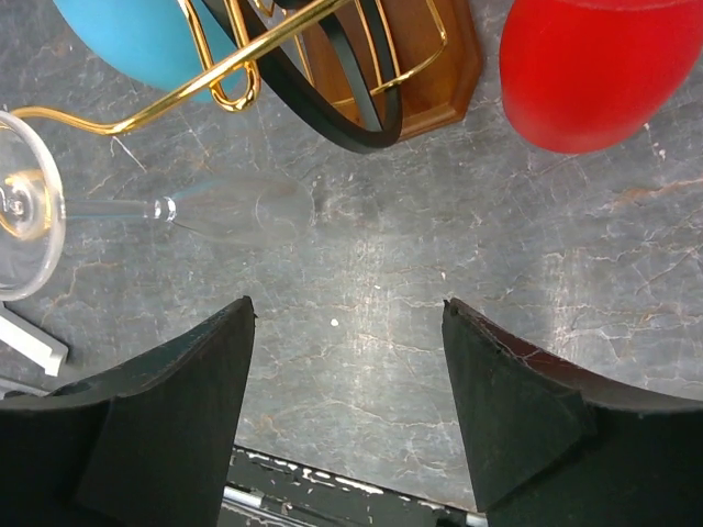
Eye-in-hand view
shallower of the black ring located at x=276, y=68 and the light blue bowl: black ring
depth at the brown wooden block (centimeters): 33.1
